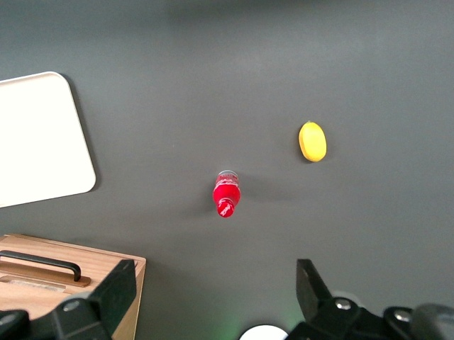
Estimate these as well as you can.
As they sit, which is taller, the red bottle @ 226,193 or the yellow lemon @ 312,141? red bottle
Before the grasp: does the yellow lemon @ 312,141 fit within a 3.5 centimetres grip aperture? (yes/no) no
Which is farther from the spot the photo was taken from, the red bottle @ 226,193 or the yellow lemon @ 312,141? yellow lemon
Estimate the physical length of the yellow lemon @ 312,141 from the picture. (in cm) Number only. 8.2
